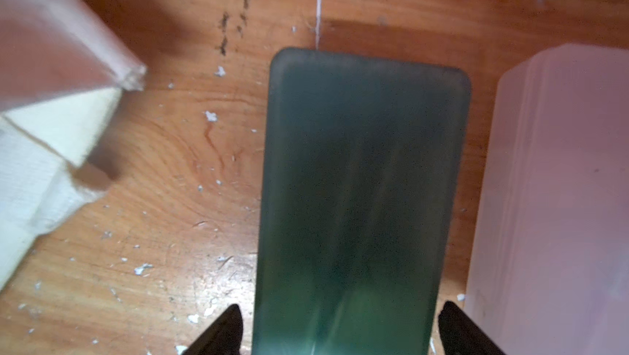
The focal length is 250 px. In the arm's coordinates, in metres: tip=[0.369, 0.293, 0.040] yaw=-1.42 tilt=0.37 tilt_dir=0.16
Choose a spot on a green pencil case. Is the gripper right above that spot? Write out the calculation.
Green pencil case: at (360, 190)
Spot straight below the gripper: (345, 316)
Offset right in the picture ≈ 0.005 m
Offset up in the picture ≈ 0.048 m
Picture right, in the arm's axes = (cos(yaw), sin(yaw)) = (cos(-1.42), sin(-1.42)) = (0.150, -0.989)
Picture up, in the arm's axes = (-sin(yaw), cos(yaw)) = (0.989, 0.150)
Move = offset right × picture right + offset up × picture up = 0.005 × (0.150, -0.989) + 0.048 × (0.989, 0.150) = (0.048, 0.002) m
Goal = tip + move = (0.369, 0.293) + (0.048, 0.002) = (0.417, 0.295) m
Distance to move = √(0.048² + 0.002²) = 0.048 m
Lined up (within 0.02 m)? 0.048 ≥ 0.02, so no
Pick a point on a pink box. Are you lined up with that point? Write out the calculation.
Pink box: at (588, 208)
Spot straight below the gripper: (345, 316)
Offset right in the picture ≈ 0.106 m
Offset up in the picture ≈ 0.038 m
Picture right, in the arm's axes = (cos(yaw), sin(yaw)) = (cos(-1.42), sin(-1.42)) = (0.150, -0.989)
Picture up, in the arm's axes = (-sin(yaw), cos(yaw)) = (0.989, 0.150)
Move = offset right × picture right + offset up × picture up = 0.106 × (0.150, -0.989) + 0.038 × (0.989, 0.150) = (0.053, -0.099) m
Goal = tip + move = (0.369, 0.293) + (0.053, -0.099) = (0.422, 0.194) m
Distance to move = √(0.053² + (-0.099)²) = 0.112 m
Lined up (within 0.02 m)? 0.112 ≥ 0.02, so no
